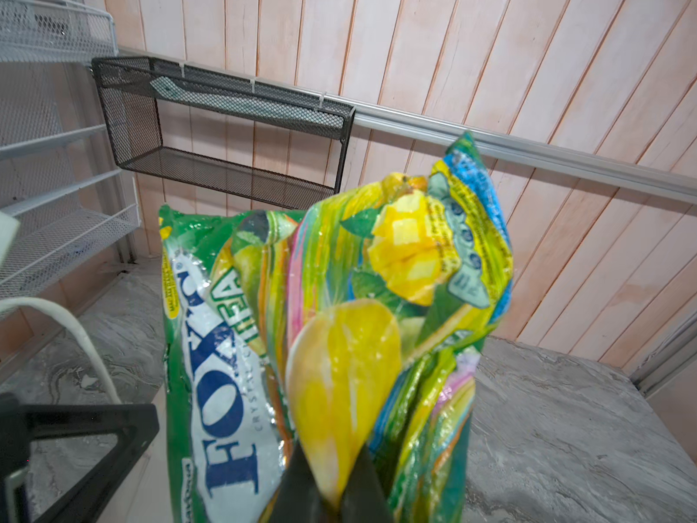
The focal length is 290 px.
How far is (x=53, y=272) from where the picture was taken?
380 millimetres

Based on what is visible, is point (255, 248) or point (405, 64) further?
point (405, 64)

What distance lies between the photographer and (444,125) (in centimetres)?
45.4

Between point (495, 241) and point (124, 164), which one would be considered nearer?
point (495, 241)

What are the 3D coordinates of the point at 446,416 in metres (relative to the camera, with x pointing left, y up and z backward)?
(-0.027, -0.041, -0.086)

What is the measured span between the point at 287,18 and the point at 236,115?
7.22 inches

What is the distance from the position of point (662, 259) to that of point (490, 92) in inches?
17.46

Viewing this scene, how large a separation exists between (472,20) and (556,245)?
15.64 inches

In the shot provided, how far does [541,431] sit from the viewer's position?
52.9cm

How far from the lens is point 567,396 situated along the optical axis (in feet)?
1.988

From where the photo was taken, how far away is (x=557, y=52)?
441 millimetres

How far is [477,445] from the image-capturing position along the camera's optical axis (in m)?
0.482

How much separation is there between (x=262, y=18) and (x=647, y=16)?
20.90 inches

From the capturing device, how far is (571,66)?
0.447 metres

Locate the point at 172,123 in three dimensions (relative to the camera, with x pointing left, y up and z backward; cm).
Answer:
(32.8, 23.9, -51.4)

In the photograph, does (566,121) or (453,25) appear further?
(566,121)

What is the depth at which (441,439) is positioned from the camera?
8.4 centimetres

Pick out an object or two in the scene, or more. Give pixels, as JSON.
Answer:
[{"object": "yellow-green snack packet", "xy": [404, 271]}]
